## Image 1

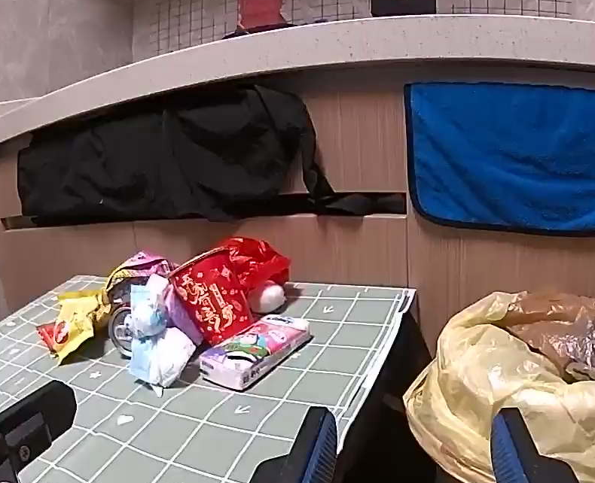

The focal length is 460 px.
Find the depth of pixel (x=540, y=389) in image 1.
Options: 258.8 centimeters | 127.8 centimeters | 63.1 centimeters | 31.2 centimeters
31.2 centimeters
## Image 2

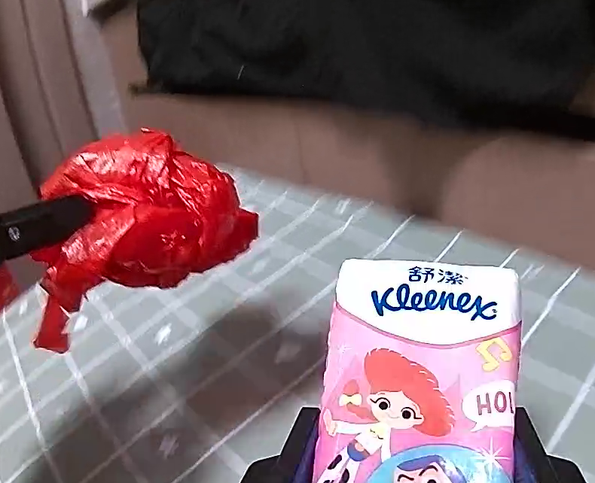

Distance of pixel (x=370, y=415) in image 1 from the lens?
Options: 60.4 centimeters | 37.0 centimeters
37.0 centimeters
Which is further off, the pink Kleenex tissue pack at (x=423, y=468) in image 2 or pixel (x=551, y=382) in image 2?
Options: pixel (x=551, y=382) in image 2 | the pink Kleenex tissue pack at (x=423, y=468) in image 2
pixel (x=551, y=382) in image 2
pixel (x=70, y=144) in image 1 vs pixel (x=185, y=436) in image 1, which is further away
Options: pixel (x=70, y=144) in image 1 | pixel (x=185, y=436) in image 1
pixel (x=70, y=144) in image 1
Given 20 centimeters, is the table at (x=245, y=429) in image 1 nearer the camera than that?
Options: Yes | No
No
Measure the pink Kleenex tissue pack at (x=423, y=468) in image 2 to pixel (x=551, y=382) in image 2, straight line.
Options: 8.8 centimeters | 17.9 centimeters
17.9 centimeters
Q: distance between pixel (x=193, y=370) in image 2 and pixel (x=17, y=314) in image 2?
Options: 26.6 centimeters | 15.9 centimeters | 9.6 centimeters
26.6 centimeters
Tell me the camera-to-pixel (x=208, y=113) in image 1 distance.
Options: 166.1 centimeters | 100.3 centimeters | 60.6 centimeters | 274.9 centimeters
60.6 centimeters
